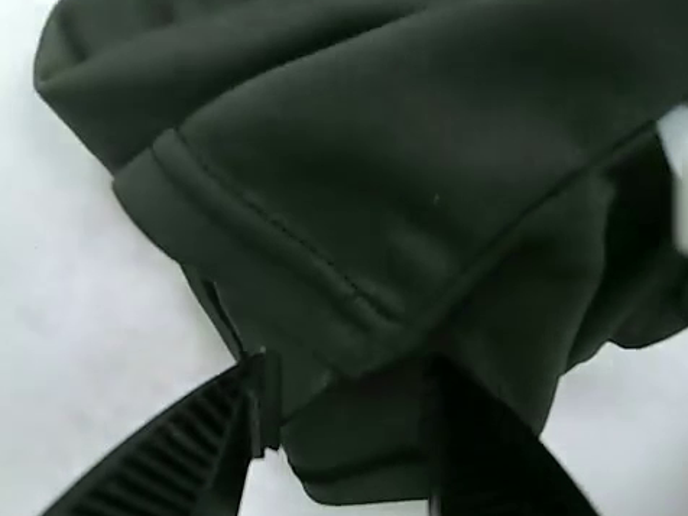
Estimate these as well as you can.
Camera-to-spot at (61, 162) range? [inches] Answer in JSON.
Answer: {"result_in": 7.9}
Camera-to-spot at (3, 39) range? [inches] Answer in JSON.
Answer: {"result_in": 7.6}
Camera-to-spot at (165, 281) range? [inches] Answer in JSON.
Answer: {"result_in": 8.1}
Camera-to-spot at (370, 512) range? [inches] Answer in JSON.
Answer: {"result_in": 8.5}
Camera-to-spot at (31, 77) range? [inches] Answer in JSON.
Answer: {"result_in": 7.7}
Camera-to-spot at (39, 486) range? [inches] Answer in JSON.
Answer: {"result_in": 8.7}
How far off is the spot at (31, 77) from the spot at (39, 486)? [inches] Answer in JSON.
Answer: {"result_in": 5.4}
